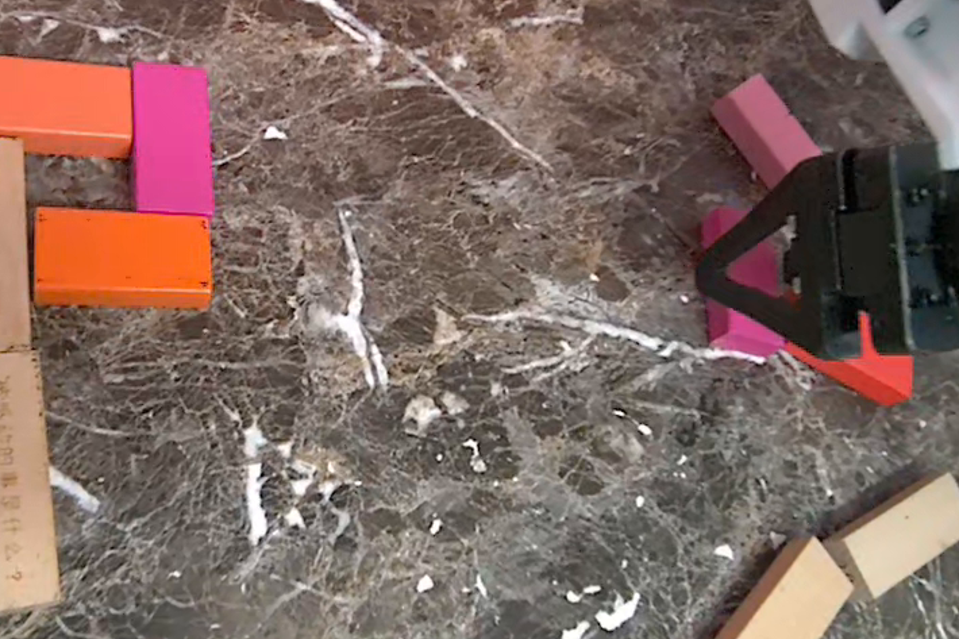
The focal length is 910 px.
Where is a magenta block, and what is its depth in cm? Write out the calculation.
Location: (174, 146)
Edge pixels: (173, 65), (173, 214)
Size in pixels = 214 - 65 = 149 px
Physical size ≈ 5.8 cm
Depth = focal length * physical size / size in pixels = 910 * 5.8 / 149 = 35.4 cm
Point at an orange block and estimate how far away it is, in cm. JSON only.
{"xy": [58, 107], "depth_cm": 33.0}
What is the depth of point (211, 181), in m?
0.35
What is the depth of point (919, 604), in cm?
39.2
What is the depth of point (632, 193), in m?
0.42
